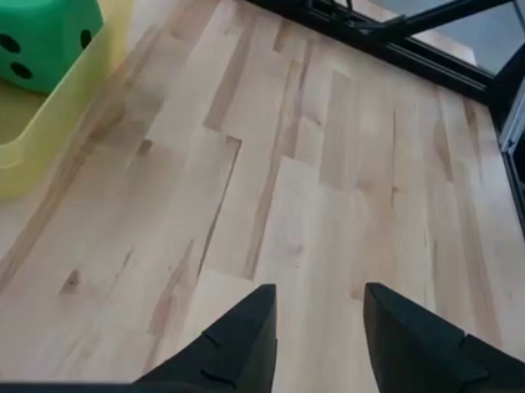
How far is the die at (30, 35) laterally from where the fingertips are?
8 inches left
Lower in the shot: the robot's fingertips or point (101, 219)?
the robot's fingertips
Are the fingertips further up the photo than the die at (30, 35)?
no
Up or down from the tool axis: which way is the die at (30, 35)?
up
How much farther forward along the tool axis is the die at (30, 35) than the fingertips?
9 inches
